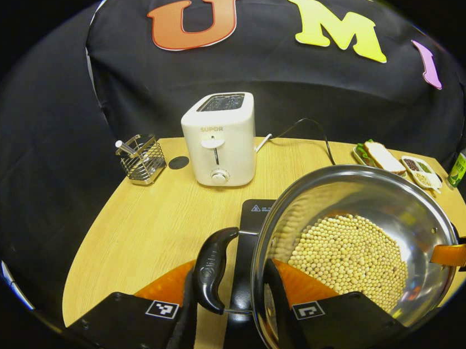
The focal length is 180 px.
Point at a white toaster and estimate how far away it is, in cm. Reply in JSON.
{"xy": [219, 121], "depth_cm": 26.4}
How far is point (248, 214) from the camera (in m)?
0.261
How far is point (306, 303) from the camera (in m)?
0.069
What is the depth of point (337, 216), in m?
0.221
